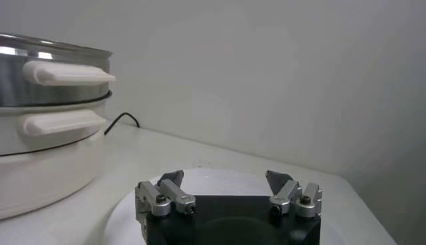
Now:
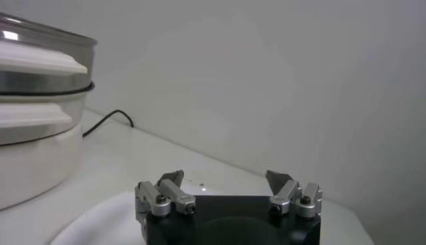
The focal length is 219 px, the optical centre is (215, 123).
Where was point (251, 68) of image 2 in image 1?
[243, 62]
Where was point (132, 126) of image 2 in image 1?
[138, 127]
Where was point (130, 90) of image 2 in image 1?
[132, 93]
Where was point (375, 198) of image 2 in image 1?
[362, 165]
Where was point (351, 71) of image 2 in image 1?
[330, 56]
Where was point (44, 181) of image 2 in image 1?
[83, 177]
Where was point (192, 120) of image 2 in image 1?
[193, 114]
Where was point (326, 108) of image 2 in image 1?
[312, 90]
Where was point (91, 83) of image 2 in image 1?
[109, 90]
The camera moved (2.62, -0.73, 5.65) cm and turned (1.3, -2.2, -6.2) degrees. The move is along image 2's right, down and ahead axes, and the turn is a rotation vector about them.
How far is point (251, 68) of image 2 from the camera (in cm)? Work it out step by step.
Same point in image 1: (243, 62)
Lens distortion: small
With the camera's turn undone = (243, 62) rotated by (-1.3, 2.2, 6.2) degrees = (258, 71)
Disparity in x = 258 − 251 = 7 px, too small to triangulate
Estimated depth ≈ 52.0 cm
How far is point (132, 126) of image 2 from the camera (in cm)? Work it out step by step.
Same point in image 1: (138, 127)
Lens distortion: small
With the camera's turn undone = (138, 127) rotated by (-1.3, 2.2, 6.2) degrees = (147, 124)
Disparity in x = 147 − 132 = 15 px
Pixels from centre = 147 − 215 = -68 px
Depth = (focal length × move right − pixels from centre × move ahead) ÷ disparity = (219 × 2.62 − (-68) × 5.65) ÷ 15 = (573.78 − (-384.2)) ÷ 15 = 957.98 ÷ 15 = 63.9 cm
